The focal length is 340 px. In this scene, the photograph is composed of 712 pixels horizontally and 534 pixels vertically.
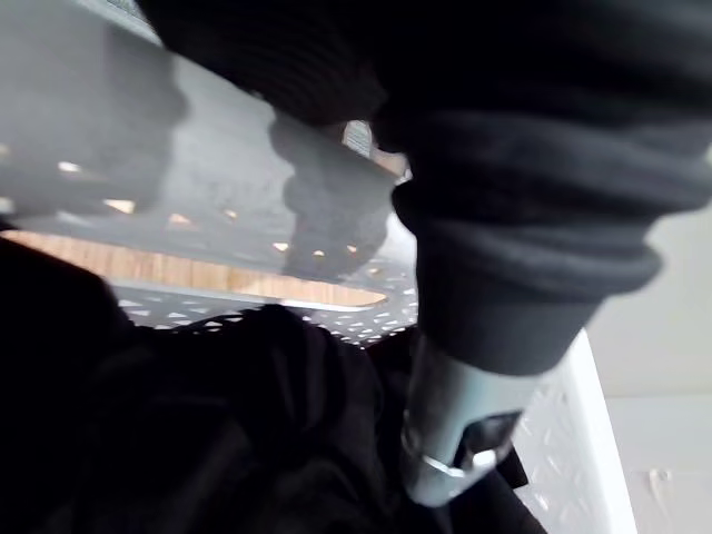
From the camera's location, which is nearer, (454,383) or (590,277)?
(590,277)

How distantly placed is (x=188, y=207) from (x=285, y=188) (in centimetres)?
2.2

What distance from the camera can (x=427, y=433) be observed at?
0.304 feet

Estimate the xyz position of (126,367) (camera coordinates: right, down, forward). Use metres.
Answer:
(-0.053, 0.020, 0.075)

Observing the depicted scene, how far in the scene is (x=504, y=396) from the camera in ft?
0.224

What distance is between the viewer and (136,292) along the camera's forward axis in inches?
3.07

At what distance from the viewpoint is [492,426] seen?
79mm

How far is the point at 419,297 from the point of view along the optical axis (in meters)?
0.072

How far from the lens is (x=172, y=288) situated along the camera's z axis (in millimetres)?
86

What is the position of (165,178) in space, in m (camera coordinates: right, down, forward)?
(-0.037, -0.019, 0.063)

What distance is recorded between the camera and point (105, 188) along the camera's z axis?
0.056 m

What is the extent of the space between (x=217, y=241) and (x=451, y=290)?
0.058 meters

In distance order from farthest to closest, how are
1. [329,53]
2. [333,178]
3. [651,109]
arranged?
[333,178] → [329,53] → [651,109]

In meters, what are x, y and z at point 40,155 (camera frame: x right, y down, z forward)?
(-0.044, -0.017, 0.045)

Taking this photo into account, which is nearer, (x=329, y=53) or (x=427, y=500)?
(x=329, y=53)

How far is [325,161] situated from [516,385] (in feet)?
0.221

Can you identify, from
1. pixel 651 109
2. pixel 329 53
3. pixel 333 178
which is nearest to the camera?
pixel 651 109

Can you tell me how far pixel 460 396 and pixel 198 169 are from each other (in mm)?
72

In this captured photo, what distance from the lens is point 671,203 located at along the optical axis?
0.049 metres

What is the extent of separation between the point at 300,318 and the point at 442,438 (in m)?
0.065

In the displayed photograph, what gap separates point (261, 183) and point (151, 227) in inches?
0.96

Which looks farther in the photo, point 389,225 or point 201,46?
point 389,225

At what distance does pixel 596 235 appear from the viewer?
4.9cm
